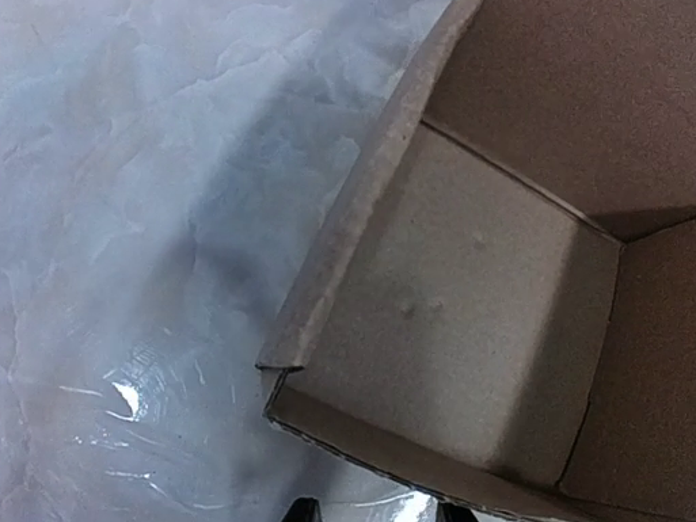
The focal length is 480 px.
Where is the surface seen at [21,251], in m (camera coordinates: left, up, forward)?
(0.098, 0.004, 0.120)

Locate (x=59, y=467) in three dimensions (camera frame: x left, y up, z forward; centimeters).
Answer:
(8.2, -5.7, 10.9)

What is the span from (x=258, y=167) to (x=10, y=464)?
11.7 centimetres

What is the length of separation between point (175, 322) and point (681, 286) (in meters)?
0.156

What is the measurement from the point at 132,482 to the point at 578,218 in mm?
173

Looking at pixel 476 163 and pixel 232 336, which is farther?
pixel 476 163

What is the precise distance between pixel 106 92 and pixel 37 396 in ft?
0.316

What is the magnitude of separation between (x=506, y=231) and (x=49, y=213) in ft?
0.482

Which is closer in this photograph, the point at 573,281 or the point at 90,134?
the point at 90,134

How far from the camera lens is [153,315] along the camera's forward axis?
0.414 feet

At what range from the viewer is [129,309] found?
12.5cm

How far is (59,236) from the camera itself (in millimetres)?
124

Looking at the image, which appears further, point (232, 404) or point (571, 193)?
point (571, 193)

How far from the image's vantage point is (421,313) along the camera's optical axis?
0.143 m

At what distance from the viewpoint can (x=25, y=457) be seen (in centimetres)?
10.7

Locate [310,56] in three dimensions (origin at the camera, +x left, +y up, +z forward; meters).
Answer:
(0.014, 0.072, 0.157)

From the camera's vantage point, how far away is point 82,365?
118 millimetres

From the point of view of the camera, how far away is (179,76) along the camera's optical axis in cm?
14.5

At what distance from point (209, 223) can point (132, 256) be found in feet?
0.081

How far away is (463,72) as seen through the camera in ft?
0.416

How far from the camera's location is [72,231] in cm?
12.6
